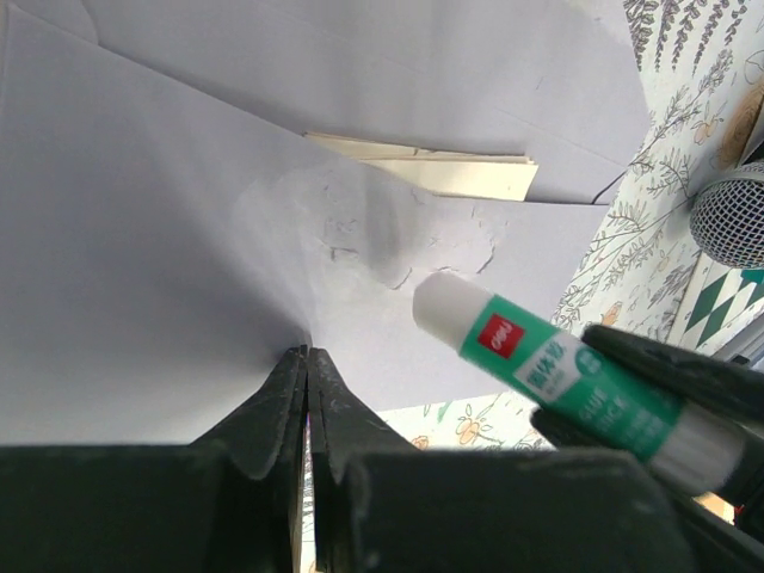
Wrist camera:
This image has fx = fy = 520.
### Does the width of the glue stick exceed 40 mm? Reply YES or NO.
NO

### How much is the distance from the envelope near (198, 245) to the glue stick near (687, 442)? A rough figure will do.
114 mm

